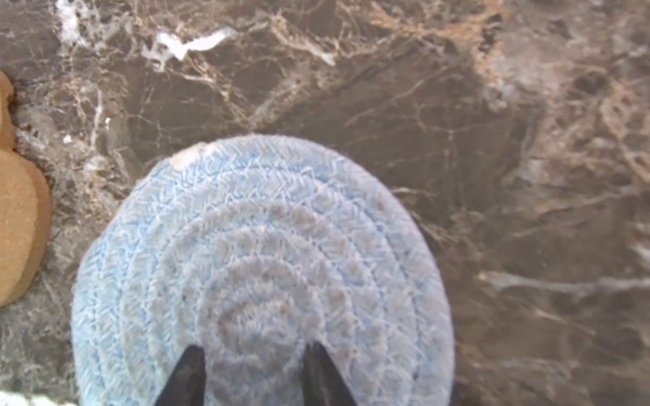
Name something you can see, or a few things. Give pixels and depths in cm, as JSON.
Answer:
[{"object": "blue-grey woven coaster", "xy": [263, 229], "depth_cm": 10.2}]

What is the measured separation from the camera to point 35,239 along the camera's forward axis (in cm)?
10.3

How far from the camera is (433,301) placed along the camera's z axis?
10.4 centimetres

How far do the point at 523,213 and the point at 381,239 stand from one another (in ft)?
0.13

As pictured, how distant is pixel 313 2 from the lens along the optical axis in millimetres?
111

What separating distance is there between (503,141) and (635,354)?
57 millimetres

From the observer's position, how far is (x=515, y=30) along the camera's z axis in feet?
0.37

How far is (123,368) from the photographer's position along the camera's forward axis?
102mm

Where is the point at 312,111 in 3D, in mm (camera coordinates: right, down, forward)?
(-5, -27, 110)

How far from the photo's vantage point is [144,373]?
0.10m

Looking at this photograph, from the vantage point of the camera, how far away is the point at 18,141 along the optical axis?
0.11 metres

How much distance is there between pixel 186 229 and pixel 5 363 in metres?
0.08

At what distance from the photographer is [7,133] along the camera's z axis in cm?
10.4

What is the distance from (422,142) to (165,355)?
3.71 inches

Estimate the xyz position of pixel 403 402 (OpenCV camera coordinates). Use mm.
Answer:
(18, 47, 104)
